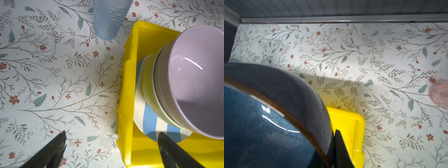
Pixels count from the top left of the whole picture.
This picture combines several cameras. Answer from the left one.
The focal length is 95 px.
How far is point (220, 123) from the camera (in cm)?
13.9
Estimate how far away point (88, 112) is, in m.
0.233
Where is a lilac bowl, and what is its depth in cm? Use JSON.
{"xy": [201, 75], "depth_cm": 17.9}
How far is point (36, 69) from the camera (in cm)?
22.2
